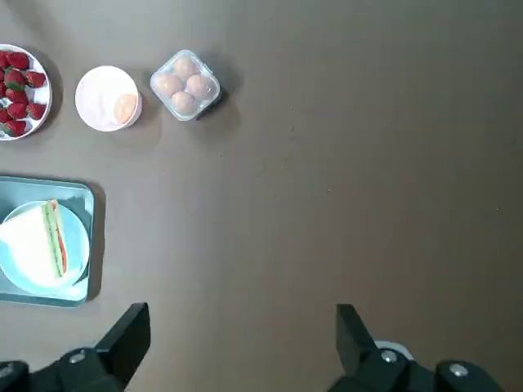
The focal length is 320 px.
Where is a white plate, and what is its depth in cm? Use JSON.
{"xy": [41, 95], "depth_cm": 61.6}
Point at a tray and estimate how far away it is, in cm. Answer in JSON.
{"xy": [19, 191], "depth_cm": 63.0}
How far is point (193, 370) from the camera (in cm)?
63.7
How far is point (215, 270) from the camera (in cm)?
62.6
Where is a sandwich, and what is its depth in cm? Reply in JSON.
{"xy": [33, 234], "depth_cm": 57.1}
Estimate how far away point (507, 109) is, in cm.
58.5
